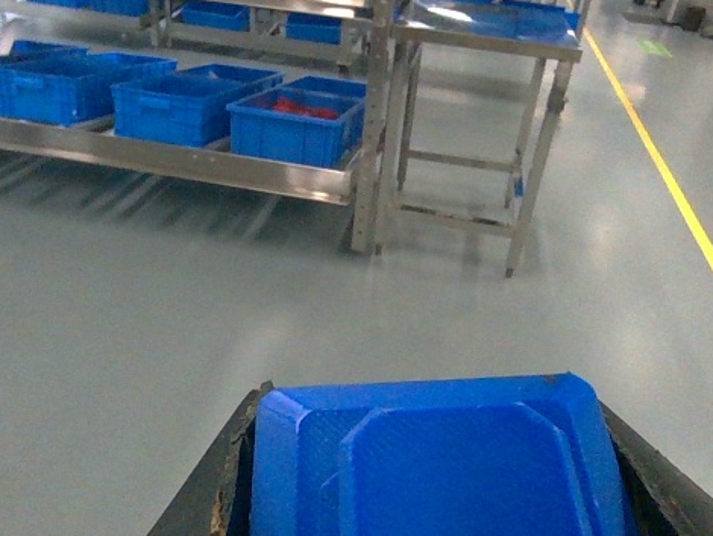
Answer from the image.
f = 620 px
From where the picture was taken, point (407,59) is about 185.3 cm away.
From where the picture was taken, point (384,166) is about 201.9 cm away.
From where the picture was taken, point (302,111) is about 221.9 cm away.
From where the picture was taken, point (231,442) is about 7.5 cm away.
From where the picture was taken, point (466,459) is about 7.1 cm away.
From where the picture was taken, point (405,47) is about 182.3 cm away.
